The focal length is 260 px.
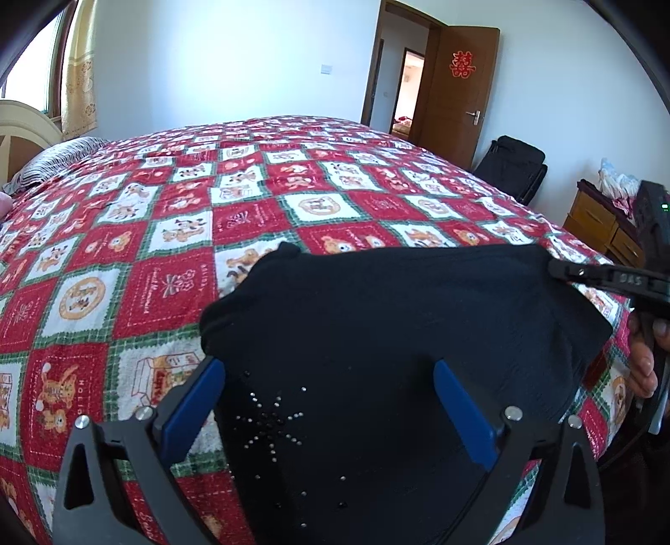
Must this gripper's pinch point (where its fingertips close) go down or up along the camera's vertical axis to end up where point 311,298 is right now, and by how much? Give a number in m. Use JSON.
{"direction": "up", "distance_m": 0.029}

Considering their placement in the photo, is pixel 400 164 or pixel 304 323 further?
pixel 400 164

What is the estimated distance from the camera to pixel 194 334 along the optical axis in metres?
0.151

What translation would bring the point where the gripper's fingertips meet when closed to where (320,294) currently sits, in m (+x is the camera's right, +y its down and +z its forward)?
(-0.003, -0.031, 0.001)

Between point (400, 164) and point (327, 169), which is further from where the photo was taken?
point (400, 164)

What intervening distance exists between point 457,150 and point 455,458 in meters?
2.754

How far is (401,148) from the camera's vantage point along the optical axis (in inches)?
30.30

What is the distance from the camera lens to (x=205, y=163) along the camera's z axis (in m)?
0.446

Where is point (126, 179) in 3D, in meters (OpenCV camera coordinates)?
(-0.392, -0.209, 0.354)

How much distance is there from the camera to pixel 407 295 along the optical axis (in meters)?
0.137

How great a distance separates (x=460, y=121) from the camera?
6.210 ft

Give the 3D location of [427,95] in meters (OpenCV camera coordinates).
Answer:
(1.130, -2.141, 2.126)

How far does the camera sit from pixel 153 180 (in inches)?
14.22

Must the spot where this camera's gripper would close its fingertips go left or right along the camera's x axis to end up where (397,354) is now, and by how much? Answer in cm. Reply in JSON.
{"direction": "right", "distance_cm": 3.3}

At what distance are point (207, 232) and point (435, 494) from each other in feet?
0.941

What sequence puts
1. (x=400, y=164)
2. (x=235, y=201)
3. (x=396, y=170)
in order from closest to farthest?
(x=235, y=201)
(x=396, y=170)
(x=400, y=164)

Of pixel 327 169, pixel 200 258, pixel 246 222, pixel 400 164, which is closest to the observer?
pixel 200 258

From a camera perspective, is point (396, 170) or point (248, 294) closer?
point (248, 294)

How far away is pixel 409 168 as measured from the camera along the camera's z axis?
1.832 feet

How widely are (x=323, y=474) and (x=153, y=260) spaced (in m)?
0.226

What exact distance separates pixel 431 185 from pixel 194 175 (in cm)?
47.3

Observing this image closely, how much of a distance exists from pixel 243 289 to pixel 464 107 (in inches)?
108.91

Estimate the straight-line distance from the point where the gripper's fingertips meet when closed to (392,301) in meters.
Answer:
0.044

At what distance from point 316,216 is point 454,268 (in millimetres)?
170

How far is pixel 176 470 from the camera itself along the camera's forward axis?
84mm

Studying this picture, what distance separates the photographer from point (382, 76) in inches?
121.78

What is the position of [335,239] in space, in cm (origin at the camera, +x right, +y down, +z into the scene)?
(0.8, -4.6, 24.9)
